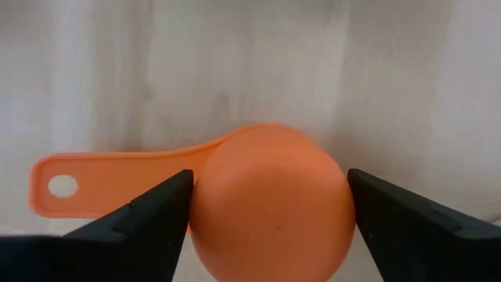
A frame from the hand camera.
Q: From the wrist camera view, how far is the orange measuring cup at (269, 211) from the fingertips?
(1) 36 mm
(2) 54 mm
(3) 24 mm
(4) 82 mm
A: (3) 24 mm
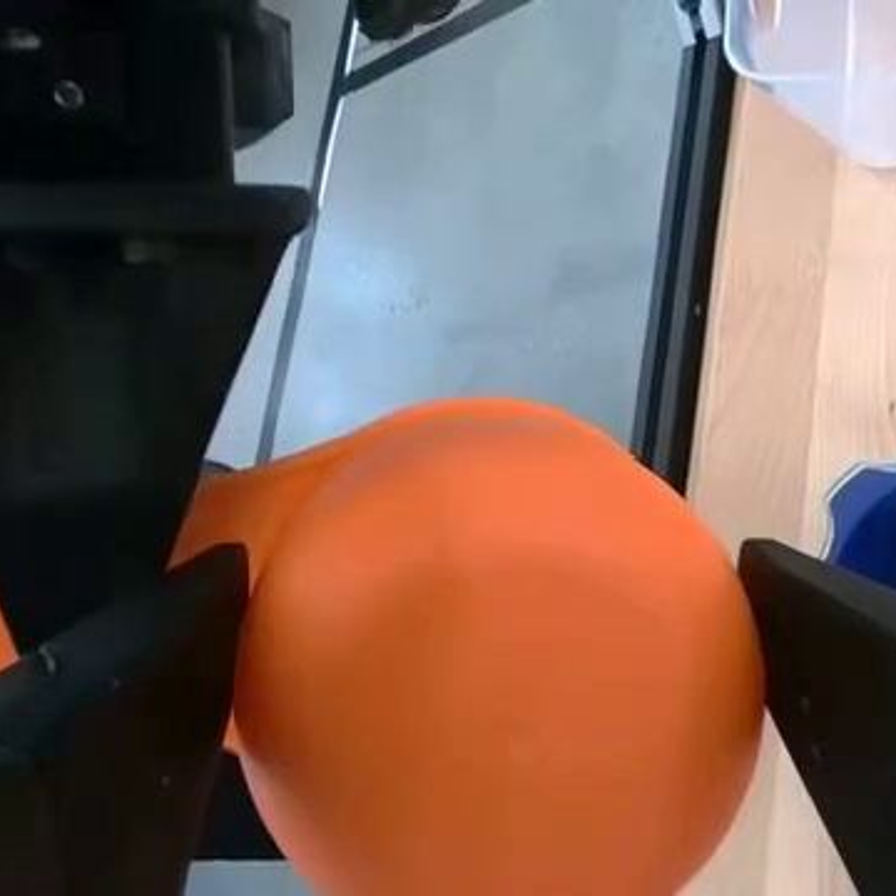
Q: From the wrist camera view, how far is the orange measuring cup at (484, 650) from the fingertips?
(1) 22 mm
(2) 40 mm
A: (1) 22 mm
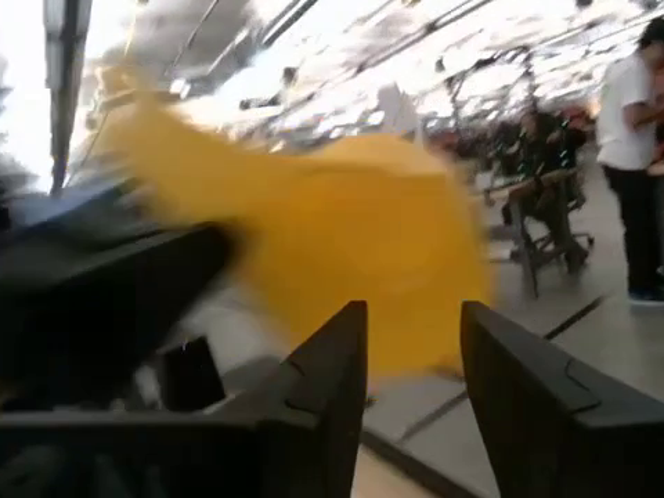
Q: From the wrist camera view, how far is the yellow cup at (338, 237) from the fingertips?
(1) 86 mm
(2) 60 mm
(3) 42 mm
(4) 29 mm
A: (3) 42 mm
